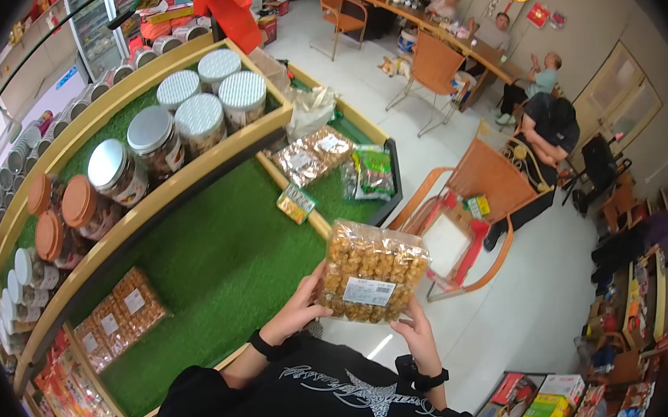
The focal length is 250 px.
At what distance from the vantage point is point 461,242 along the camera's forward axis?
45.63 inches

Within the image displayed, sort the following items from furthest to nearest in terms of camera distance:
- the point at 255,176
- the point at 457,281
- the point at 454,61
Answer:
the point at 454,61 → the point at 457,281 → the point at 255,176

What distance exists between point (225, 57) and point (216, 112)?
160 mm

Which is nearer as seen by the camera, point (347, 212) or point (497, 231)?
point (347, 212)

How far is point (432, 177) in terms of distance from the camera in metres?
1.04

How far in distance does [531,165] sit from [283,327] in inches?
43.89

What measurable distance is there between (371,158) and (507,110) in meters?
2.44

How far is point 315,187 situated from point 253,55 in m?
0.82

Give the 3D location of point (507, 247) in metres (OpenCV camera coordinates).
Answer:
(0.823, 0.189, 0.943)

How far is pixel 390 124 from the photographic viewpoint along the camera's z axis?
6.799 feet

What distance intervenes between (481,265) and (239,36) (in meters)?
2.10

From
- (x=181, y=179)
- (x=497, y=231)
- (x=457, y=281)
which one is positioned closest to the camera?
(x=181, y=179)

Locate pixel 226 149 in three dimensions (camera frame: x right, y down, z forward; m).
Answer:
(-0.213, -0.117, 0.440)

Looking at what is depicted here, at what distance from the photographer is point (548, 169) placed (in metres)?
1.39

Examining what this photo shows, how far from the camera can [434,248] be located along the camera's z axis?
3.732 ft

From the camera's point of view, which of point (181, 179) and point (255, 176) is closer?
point (181, 179)

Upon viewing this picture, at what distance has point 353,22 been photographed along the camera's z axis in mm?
2062

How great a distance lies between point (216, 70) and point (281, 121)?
0.19 meters

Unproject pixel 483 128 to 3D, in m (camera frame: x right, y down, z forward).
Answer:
(0.649, -0.348, 0.883)

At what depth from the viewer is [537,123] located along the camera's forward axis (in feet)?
4.32

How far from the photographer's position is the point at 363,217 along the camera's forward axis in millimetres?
975

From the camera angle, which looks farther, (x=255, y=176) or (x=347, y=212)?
(x=347, y=212)

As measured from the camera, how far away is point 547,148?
50.89 inches
